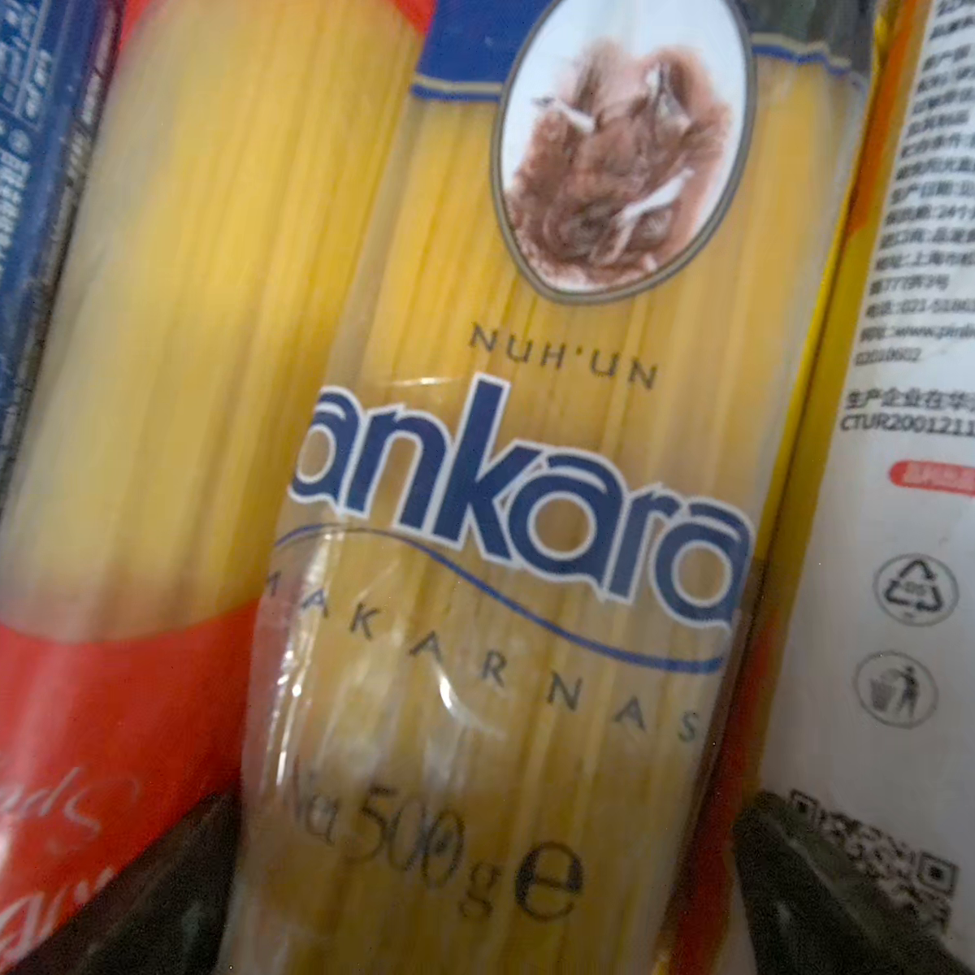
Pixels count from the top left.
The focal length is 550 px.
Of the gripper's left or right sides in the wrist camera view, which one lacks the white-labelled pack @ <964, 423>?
left
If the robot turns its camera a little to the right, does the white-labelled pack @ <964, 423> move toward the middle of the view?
yes
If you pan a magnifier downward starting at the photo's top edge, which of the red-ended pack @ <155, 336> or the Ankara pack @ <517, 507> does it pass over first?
the red-ended pack
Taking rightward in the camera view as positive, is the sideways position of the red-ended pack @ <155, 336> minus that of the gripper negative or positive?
negative
